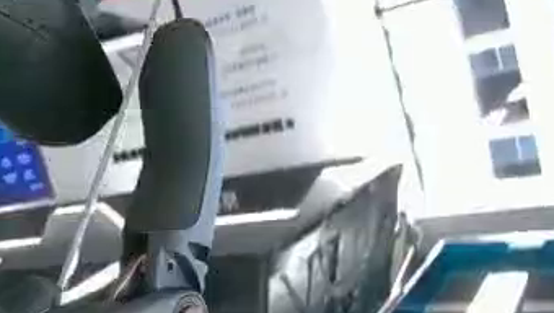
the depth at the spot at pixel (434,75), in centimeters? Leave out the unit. 619.7
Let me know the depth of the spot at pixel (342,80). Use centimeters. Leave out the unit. 589.9
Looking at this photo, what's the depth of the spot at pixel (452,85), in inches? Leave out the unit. 244.0
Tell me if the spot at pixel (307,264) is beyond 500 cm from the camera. No.
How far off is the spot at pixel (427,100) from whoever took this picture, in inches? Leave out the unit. 245.1
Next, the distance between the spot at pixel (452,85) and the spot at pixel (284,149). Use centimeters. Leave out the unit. 143.4
